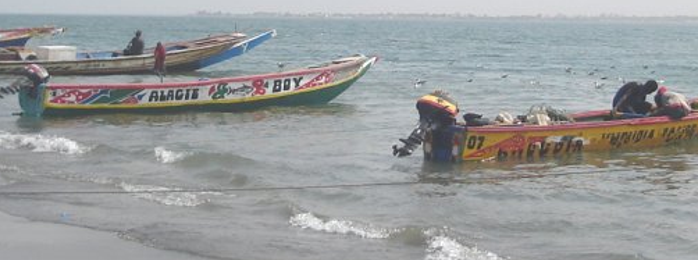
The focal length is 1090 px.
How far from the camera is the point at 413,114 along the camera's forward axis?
922 inches

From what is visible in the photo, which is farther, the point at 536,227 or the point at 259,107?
the point at 259,107

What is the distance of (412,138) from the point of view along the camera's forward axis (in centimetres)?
1547

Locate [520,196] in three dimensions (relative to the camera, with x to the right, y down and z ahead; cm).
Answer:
(207, 81, 1306)

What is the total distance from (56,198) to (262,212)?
238 cm

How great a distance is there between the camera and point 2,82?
29770 mm

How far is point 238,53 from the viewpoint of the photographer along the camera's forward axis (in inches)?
1373

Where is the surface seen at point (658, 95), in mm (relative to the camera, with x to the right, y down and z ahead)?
(5090, -569, 17597)

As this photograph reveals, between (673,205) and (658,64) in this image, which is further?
(658,64)

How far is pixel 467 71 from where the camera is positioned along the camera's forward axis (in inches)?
1606

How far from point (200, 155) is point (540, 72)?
2609 centimetres

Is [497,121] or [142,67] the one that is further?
[142,67]

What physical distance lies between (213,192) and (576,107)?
15401 millimetres

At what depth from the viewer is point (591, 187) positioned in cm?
1374

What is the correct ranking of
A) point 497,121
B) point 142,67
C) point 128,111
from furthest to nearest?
point 142,67
point 128,111
point 497,121

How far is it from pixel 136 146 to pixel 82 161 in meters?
1.90

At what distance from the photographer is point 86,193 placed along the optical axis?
41.9 feet

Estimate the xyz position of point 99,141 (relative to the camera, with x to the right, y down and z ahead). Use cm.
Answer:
(-408, 18, 1825)

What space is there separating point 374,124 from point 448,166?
20.1ft

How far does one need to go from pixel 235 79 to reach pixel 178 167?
24.3ft

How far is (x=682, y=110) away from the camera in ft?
55.7

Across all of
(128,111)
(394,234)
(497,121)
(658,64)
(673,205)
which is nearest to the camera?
(394,234)

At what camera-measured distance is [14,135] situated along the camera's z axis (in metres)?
18.6
